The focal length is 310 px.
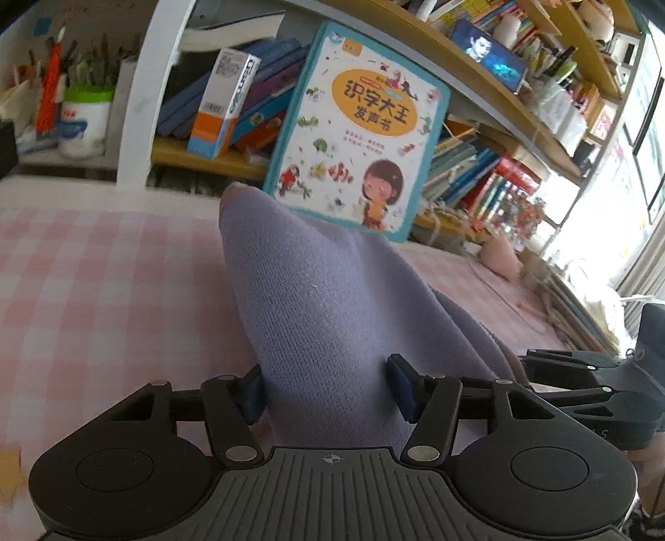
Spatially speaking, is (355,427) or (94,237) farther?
(94,237)

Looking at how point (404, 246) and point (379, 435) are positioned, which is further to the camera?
point (404, 246)

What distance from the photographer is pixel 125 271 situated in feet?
0.685

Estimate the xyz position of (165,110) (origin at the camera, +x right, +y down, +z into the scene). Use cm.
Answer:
(-23.3, -24.4, 33.3)

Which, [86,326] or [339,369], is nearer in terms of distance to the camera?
[339,369]

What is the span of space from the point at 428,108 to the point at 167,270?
43.1cm

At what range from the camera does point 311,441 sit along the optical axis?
112 mm

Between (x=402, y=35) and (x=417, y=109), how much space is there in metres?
0.131

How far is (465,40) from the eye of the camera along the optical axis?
347mm

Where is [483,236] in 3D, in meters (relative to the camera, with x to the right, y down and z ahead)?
(0.316, -0.106, 0.599)

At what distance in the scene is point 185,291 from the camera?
224 mm

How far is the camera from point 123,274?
0.206m

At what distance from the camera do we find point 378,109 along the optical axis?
385 mm

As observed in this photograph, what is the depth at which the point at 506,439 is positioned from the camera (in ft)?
0.193

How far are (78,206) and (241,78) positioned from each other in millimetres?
236

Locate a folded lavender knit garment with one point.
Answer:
[328,308]

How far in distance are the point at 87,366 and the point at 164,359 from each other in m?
0.052

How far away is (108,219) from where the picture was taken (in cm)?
24.5

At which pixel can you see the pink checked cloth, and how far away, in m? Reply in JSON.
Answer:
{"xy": [104, 283], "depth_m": 0.189}
